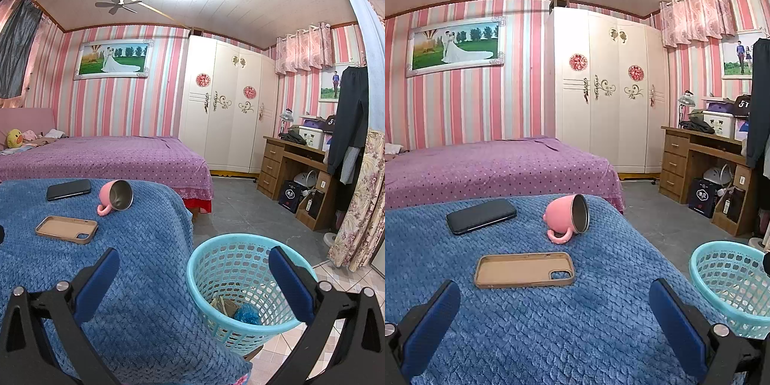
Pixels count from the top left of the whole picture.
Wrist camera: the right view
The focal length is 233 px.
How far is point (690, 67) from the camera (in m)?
2.041
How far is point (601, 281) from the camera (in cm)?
32.3
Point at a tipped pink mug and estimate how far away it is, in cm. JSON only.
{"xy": [568, 217], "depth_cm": 41.9}
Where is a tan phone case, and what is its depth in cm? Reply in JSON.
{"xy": [524, 270], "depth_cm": 35.3}
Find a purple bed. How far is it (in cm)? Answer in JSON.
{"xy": [463, 173], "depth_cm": 109.9}
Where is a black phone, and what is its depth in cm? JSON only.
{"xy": [481, 216], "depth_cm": 49.4}
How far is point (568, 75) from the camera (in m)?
2.188
